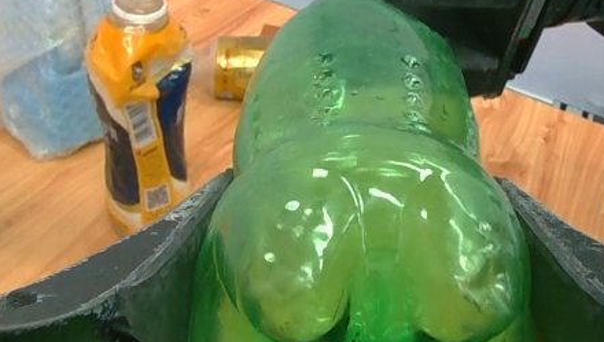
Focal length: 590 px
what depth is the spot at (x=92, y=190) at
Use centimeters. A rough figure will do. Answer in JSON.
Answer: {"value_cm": 53}
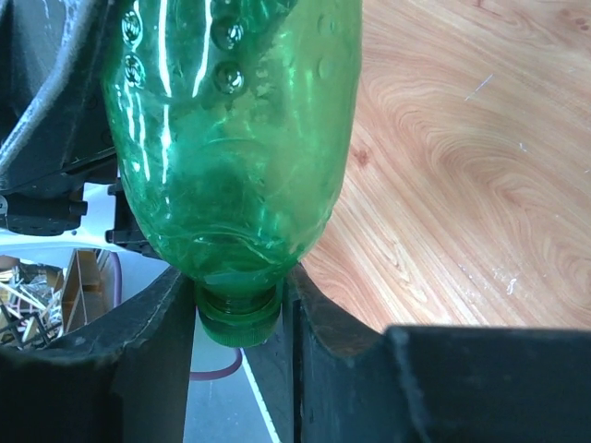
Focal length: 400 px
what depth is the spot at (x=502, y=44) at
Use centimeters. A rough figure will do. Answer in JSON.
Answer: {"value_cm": 28}
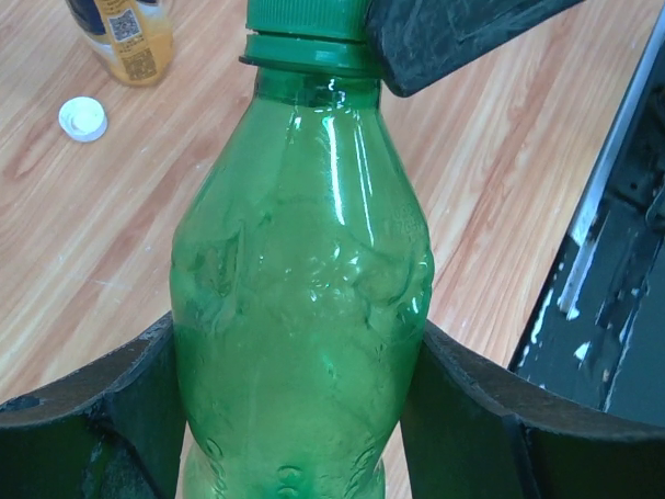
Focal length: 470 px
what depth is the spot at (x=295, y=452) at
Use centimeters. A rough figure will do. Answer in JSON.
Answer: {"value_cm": 10}
